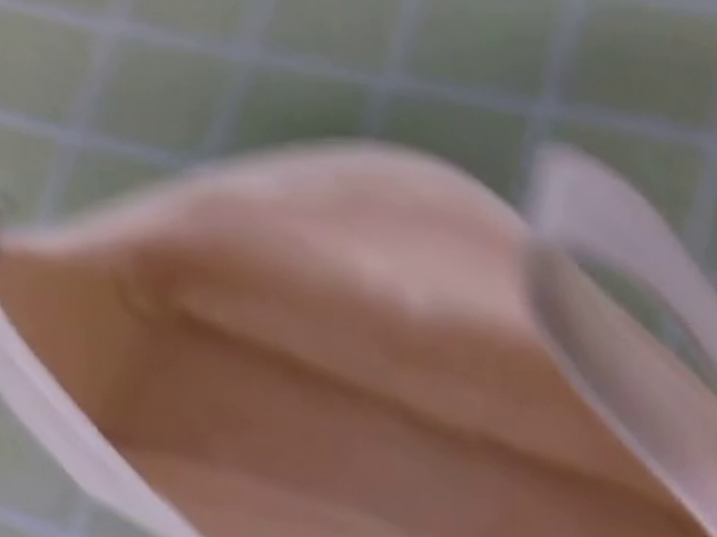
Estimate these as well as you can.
How far away does the spot at (306, 142) sit from the point where this was shot (mm)? Answer in JSON.
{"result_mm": 364}

Does the spot at (109, 81) or the spot at (232, 373) sit farther from the camera? Answer in JSON.
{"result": "spot at (109, 81)"}

What depth does the camera see the spot at (616, 188) at (mm)? Answer in JSON.
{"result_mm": 339}

need distance the spot at (106, 241) to the spot at (232, 373)
(in mm) Answer in JSON.
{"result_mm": 53}

